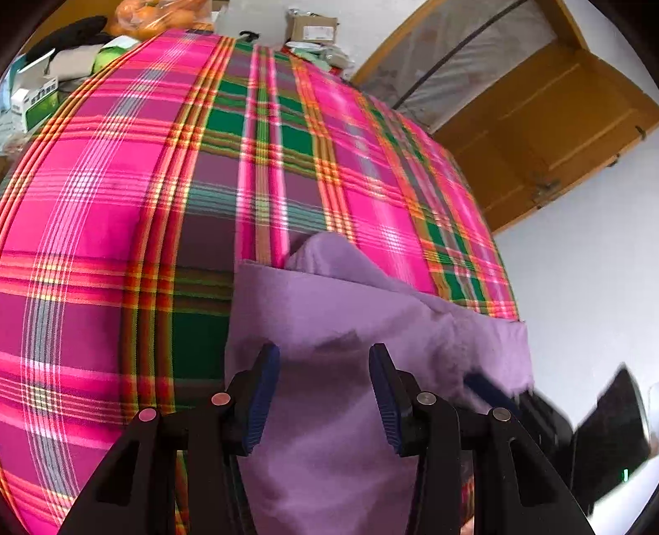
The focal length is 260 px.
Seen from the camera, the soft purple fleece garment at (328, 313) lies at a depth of 13.8 cm.
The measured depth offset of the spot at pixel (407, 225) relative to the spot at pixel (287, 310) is 15.8 cm.
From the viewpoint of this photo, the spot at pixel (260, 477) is 8.8 cm away.
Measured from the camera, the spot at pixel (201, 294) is 13.4 cm away.
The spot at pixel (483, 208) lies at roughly 116.9 cm from the camera.
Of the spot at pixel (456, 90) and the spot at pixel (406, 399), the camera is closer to the spot at pixel (406, 399).
